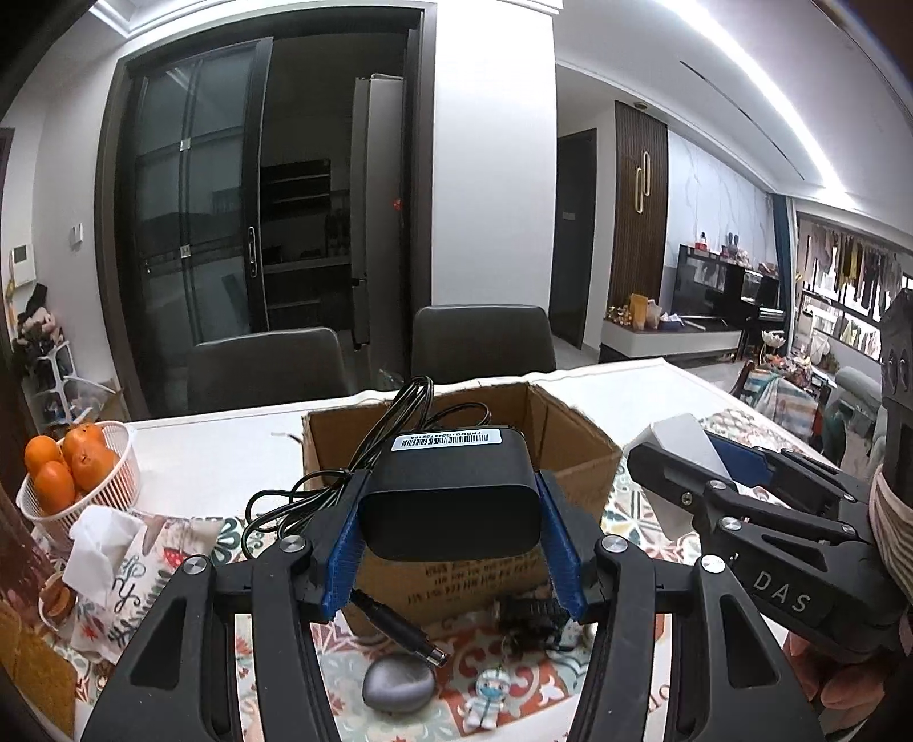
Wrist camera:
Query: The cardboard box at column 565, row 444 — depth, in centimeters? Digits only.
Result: 32.1
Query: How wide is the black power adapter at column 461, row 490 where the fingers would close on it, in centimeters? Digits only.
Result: 4.8
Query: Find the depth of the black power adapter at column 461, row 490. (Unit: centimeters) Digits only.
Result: 8.6
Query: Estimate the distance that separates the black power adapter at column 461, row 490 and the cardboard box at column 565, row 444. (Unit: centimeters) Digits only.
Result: 25.9
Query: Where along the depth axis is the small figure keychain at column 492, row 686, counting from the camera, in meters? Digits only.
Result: 0.185
